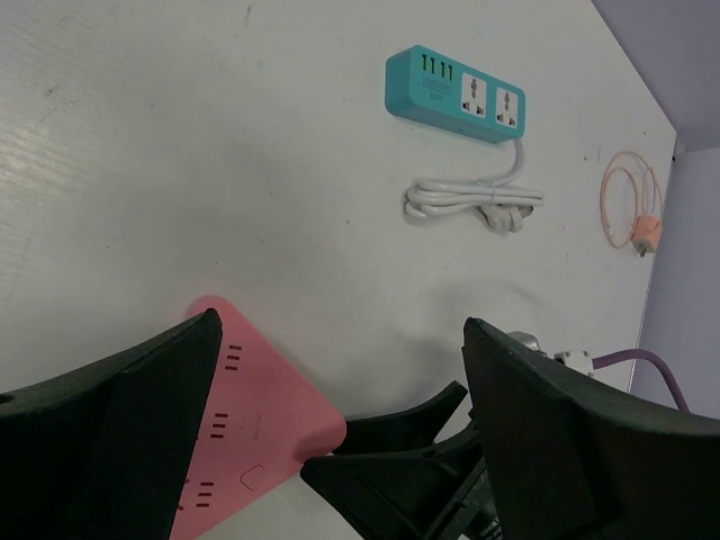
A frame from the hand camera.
the plug at [648, 227] aperture needed: 4.3 centimetres
the plug at [648, 227] to the teal power strip at [435, 90] dist: 48.4 centimetres
the plug at [648, 227] camera depth: 65.9 centimetres
